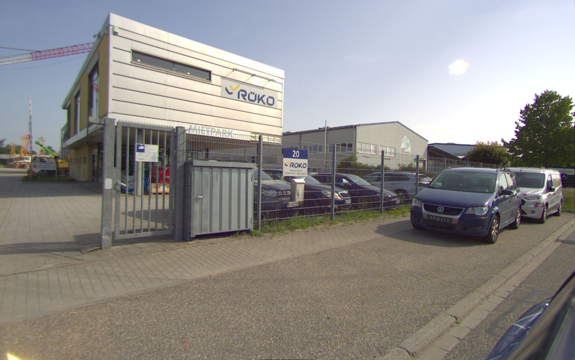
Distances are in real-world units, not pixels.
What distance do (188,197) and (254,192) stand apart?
1.89 m

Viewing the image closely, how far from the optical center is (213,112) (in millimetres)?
16370

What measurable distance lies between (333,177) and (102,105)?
12245mm

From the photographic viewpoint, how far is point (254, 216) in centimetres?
677

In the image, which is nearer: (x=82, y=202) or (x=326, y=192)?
(x=326, y=192)

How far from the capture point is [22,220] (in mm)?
7692

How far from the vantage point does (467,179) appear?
8.35m

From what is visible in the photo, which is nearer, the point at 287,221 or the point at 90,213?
the point at 287,221

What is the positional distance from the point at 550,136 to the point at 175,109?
1790 centimetres

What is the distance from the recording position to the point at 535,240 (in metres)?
6.85

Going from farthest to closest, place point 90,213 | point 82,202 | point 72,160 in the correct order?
point 72,160 → point 82,202 → point 90,213

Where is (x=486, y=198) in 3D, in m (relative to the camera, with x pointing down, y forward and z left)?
(0.45, 6.50, -4.44)

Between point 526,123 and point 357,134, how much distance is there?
21461 mm

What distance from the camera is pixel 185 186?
574 centimetres

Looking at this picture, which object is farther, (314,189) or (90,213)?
(90,213)

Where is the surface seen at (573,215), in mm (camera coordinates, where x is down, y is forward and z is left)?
(1432, 11455, -11156)

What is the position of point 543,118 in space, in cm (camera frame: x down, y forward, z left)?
(-271, 1440, -1259)

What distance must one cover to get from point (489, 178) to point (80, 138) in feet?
75.5

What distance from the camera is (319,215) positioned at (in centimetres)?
878

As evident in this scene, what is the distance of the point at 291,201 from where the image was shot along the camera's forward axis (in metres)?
7.56

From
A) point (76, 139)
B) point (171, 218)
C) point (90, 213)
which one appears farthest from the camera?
point (76, 139)

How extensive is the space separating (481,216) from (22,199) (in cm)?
1610

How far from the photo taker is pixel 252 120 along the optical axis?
1809 cm
